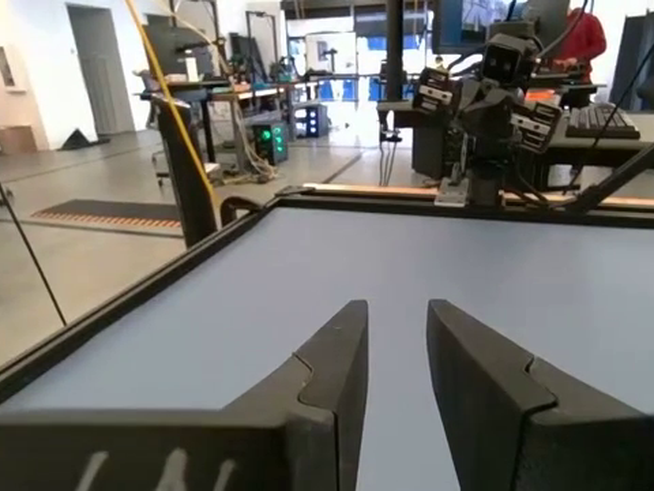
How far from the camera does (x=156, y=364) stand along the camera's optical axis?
397 millimetres

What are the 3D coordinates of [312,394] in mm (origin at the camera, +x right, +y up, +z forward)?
(-2, -21, 62)

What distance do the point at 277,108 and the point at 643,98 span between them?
141.00 inches

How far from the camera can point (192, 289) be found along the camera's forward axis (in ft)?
1.73

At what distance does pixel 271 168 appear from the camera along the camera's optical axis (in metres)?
4.42

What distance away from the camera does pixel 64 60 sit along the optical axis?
5.54 meters

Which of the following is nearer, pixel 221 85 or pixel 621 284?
pixel 621 284

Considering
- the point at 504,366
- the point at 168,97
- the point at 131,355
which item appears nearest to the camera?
the point at 504,366

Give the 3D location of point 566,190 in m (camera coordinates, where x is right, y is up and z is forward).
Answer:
(0.432, 0.100, 0.766)

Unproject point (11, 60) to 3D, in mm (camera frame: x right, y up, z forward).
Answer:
(-3615, 2123, 5317)

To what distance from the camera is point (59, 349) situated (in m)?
0.41

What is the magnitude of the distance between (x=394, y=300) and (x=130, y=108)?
21.109 feet

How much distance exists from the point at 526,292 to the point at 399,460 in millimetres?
273

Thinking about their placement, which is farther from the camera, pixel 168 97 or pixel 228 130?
pixel 228 130

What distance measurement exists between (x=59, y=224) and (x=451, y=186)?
3375mm

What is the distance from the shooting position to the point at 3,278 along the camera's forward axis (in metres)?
2.59

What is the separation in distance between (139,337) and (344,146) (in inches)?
195.89

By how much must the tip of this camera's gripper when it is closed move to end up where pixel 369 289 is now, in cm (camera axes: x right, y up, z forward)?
(3.2, -3.0, 39.2)

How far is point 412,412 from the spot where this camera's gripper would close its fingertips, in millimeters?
235

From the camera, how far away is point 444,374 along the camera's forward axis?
90 millimetres

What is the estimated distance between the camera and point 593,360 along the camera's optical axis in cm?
35.1

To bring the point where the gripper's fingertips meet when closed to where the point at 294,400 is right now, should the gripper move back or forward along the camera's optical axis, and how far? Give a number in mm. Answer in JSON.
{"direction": "back", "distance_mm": 48}

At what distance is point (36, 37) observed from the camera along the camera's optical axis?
530.3 cm

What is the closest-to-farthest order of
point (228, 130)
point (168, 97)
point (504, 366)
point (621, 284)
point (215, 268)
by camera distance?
1. point (504, 366)
2. point (621, 284)
3. point (215, 268)
4. point (168, 97)
5. point (228, 130)

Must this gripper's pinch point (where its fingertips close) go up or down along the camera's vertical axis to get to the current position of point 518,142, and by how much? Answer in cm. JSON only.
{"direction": "up", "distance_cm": 14.6}

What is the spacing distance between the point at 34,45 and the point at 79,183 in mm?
2149

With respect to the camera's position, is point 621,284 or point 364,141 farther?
point 364,141
